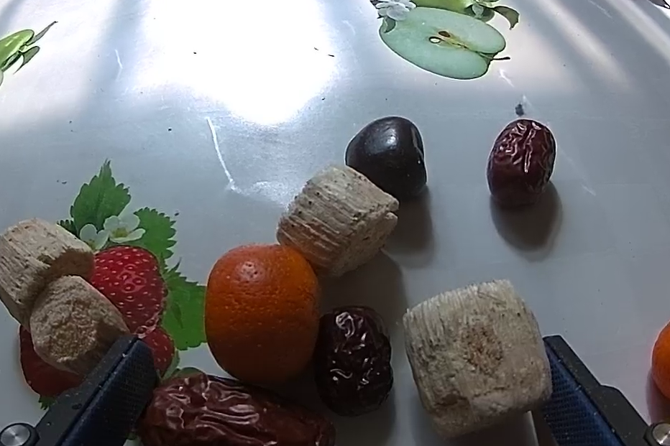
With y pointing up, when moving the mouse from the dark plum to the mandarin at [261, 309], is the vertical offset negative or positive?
Negative.
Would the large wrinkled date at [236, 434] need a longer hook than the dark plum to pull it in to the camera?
No.
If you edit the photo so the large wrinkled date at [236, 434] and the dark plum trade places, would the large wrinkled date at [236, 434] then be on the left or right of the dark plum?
Right.
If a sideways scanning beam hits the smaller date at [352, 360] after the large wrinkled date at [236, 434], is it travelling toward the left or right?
Right.
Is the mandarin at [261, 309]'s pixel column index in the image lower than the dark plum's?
Yes.
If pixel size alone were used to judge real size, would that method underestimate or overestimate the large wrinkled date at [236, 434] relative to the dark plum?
Overestimate.
